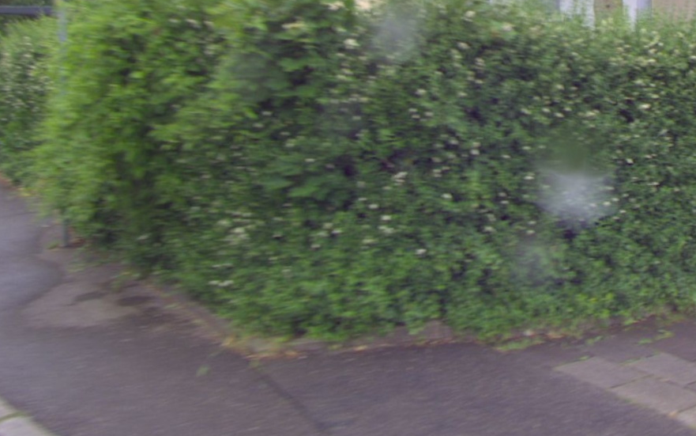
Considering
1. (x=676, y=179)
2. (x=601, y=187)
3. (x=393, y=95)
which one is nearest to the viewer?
(x=393, y=95)

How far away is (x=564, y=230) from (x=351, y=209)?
1914 mm

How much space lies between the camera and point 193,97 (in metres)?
5.36

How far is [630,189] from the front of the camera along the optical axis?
563 cm

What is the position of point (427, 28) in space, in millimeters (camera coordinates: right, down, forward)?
(498, -1156, 4902)

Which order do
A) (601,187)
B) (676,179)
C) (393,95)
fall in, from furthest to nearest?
(676,179)
(601,187)
(393,95)

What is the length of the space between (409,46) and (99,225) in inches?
132

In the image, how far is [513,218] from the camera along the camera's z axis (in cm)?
535

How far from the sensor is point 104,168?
6.01 m

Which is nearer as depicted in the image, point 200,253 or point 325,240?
point 325,240

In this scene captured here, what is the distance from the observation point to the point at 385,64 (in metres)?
4.97

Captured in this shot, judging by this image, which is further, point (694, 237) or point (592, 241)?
point (694, 237)

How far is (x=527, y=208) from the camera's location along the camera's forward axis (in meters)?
5.33

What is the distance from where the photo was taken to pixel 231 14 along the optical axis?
197 inches

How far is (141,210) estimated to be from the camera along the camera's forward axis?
6216 mm

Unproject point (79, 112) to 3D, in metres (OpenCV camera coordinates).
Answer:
(-1.87, -0.73, 5.82)

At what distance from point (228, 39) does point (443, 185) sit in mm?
1638

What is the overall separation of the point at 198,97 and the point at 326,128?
90 cm

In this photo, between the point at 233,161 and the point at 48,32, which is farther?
the point at 48,32

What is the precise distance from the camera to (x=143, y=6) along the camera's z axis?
5.67m

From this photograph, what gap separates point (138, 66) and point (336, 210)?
1.72 metres

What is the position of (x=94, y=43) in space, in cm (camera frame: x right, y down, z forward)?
(-176, -118, 571)

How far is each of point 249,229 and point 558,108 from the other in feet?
7.42
